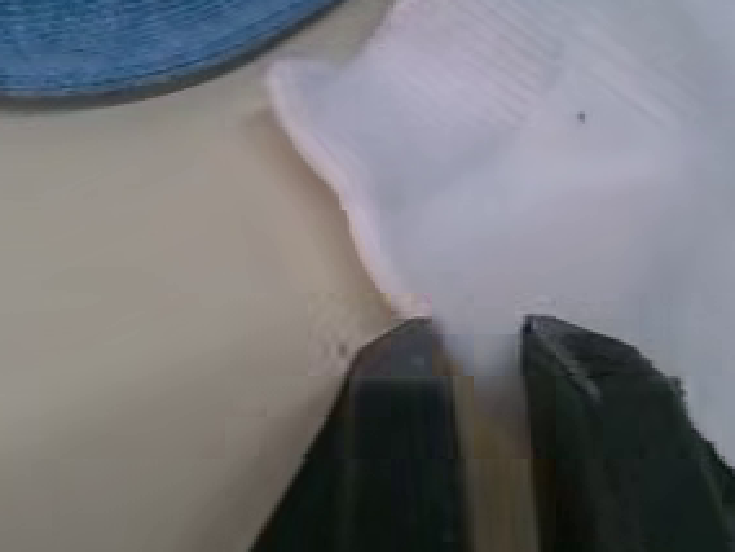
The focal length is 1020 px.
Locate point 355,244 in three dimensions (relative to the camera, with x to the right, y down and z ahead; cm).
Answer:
(-0.1, -0.3, 11.0)

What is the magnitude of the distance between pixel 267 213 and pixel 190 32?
0.081 feet

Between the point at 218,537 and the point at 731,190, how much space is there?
0.247ft

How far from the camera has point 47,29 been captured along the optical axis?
11.2 cm

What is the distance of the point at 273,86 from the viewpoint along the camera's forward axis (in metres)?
0.117

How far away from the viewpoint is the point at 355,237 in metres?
0.110

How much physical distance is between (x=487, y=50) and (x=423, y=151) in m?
0.016

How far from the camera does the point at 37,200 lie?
105 mm

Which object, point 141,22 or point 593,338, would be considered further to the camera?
point 141,22

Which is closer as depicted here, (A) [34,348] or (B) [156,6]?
(A) [34,348]

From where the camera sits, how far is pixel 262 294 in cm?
10.5

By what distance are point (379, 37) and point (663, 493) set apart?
0.076 m

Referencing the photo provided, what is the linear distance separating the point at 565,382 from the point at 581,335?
1.4 centimetres

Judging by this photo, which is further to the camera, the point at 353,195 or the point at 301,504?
the point at 353,195

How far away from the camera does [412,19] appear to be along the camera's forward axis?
123 mm

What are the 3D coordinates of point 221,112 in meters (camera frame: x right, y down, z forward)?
(-0.017, -0.019, 0.118)

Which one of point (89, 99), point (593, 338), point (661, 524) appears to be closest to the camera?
point (661, 524)

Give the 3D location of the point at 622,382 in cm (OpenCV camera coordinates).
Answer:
(2.0, 0.8, 7.8)

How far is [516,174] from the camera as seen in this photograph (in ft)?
0.396

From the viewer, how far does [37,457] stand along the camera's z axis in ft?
0.296

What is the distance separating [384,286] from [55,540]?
0.133 ft

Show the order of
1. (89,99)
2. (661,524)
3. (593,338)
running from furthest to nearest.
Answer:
(89,99), (593,338), (661,524)

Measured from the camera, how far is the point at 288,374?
100 millimetres
